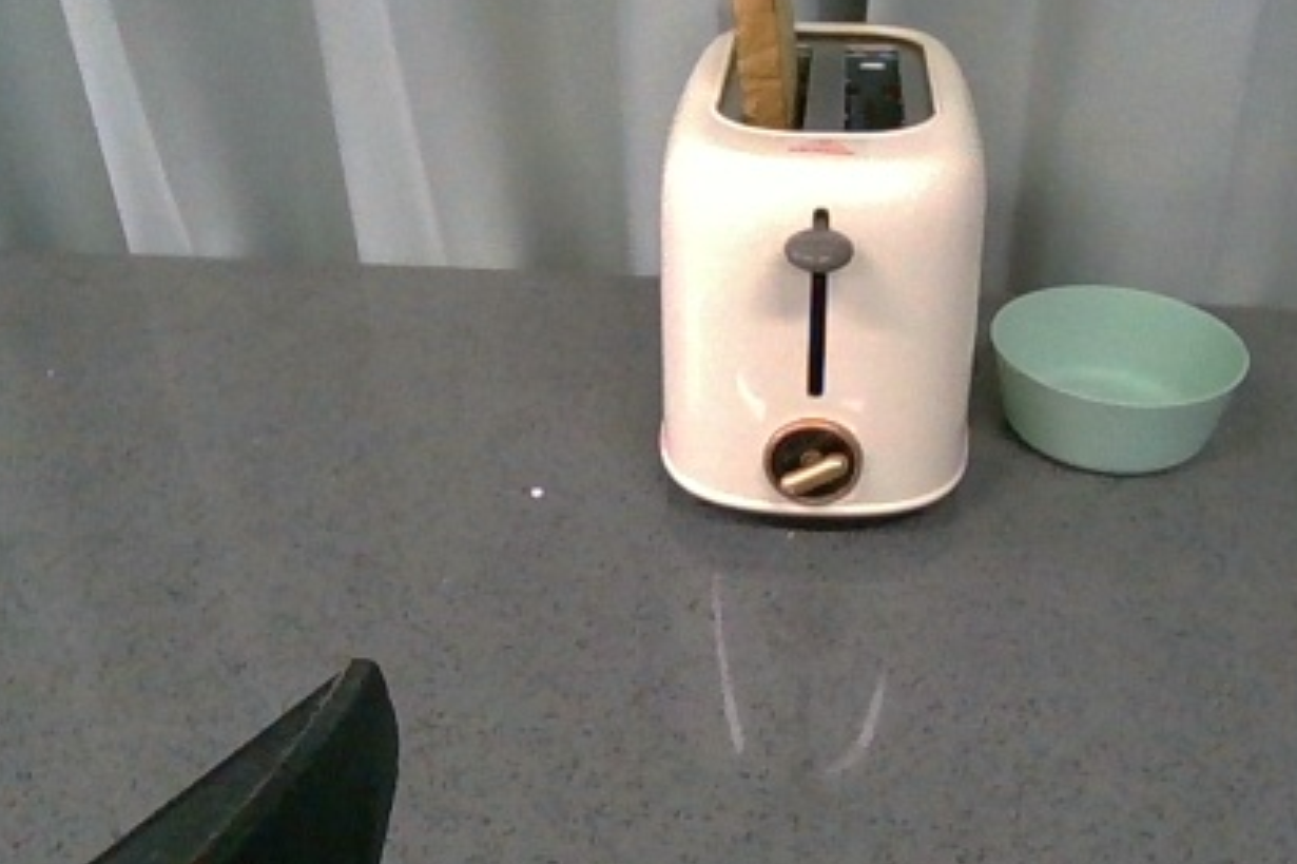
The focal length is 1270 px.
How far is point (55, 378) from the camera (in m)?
0.658
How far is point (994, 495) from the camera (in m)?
0.572
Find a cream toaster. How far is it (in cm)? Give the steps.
Location: (820, 242)
Edges: (662, 272), (979, 272)
Span in pixels = 979 - 662 = 317 px
Actual span: about 12.2 cm
Distance = focal length * actual span / span in pixels = 1270 * 12.2 / 317 = 48.9 cm
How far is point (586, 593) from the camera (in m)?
0.506
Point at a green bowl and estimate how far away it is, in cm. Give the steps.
Location: (1115, 375)
Edges: (1001, 379), (1241, 379)
Span in pixels = 1241 - 1001 = 240 px
Actual span: about 11.3 cm
Distance = focal length * actual span / span in pixels = 1270 * 11.3 / 240 = 59.8 cm
